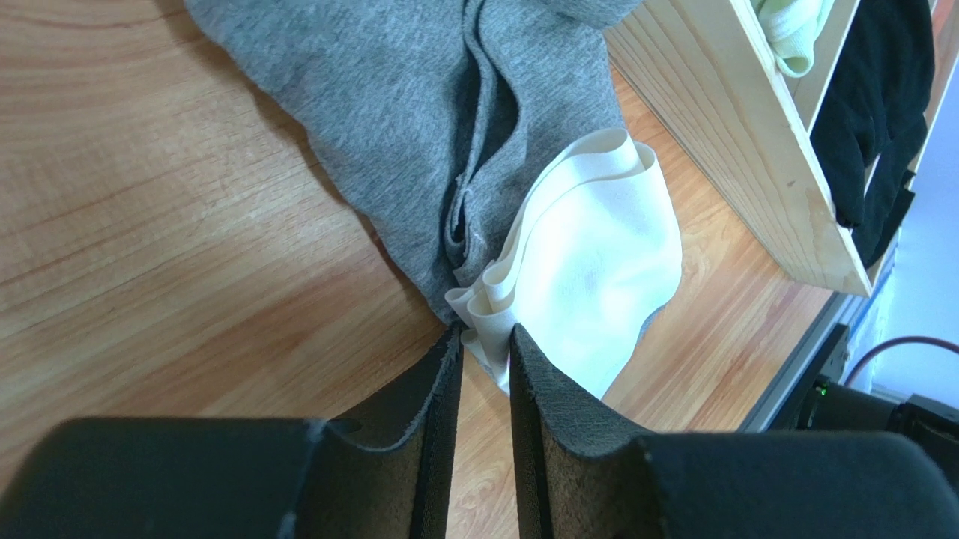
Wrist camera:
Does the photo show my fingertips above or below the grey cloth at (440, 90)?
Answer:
The fingertips appear below the grey cloth at (440, 90) in the photo.
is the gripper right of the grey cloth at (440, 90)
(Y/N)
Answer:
Y
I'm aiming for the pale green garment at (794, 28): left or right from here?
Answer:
Right, I think.
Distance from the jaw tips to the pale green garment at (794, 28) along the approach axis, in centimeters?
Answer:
Something like 6.0cm.
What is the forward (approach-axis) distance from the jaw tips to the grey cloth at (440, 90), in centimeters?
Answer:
About 3.0cm along the axis.
